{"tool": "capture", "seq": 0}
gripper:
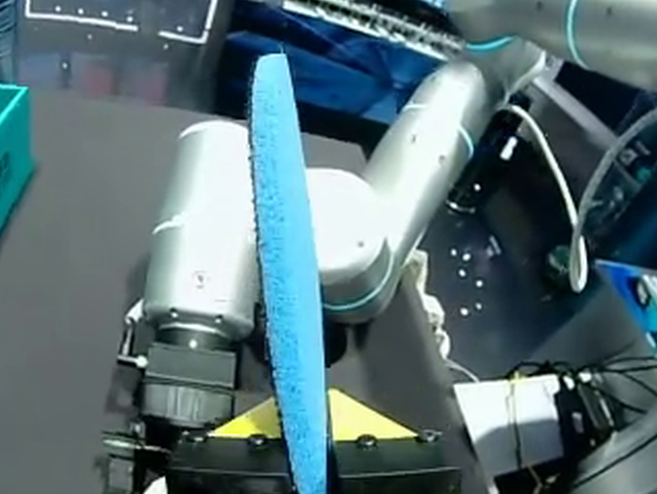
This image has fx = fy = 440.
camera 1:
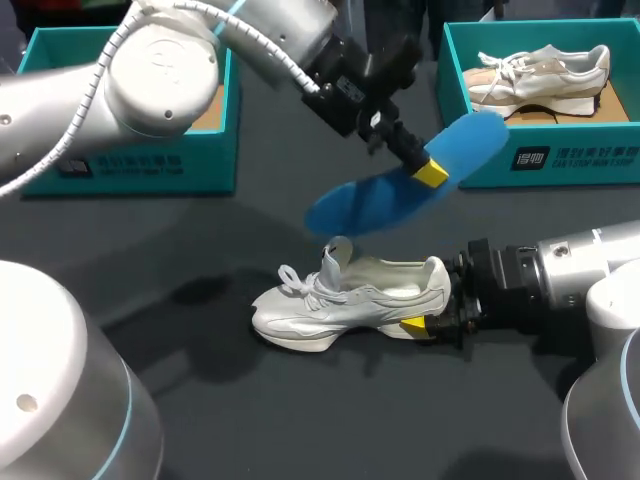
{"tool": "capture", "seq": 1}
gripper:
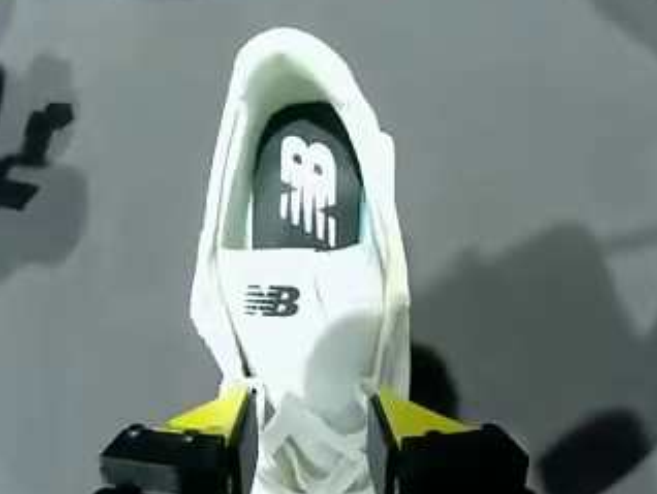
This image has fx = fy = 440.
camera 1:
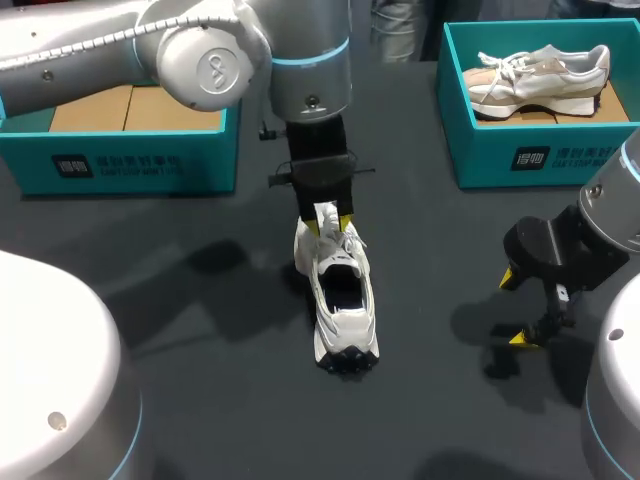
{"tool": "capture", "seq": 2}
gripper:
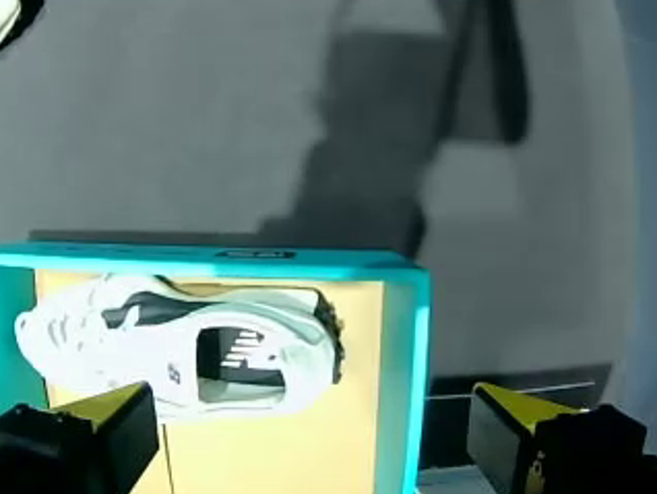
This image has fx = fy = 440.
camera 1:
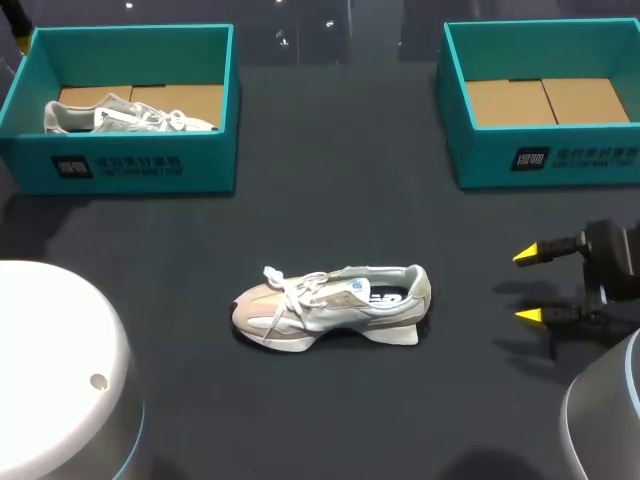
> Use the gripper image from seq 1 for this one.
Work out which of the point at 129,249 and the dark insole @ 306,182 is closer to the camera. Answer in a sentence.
It's the dark insole @ 306,182.
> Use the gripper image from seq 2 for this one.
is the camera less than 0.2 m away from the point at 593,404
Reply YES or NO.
NO.
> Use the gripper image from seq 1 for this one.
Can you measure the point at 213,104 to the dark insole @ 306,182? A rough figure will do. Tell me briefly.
0.1 m
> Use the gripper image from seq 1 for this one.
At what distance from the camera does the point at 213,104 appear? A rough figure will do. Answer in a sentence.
Its depth is about 0.3 m.
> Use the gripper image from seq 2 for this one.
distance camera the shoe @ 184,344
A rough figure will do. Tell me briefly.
0.3 m, roughly.
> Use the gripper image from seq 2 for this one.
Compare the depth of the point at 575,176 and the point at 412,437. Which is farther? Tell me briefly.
Looks like the point at 575,176.
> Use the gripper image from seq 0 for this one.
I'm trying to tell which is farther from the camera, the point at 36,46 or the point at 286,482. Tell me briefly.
Looks like the point at 36,46.
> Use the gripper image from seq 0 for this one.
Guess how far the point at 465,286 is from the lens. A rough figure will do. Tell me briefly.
Around 2.0 m.
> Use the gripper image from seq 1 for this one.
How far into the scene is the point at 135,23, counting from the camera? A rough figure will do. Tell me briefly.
About 0.3 m.
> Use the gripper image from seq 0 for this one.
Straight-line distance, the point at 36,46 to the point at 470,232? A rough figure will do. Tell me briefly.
Just about 3.3 m.
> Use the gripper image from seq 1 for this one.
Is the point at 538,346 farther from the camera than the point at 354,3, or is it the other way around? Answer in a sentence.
The point at 354,3 is the more distant one.
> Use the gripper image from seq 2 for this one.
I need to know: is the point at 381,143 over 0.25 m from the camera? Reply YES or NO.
YES.
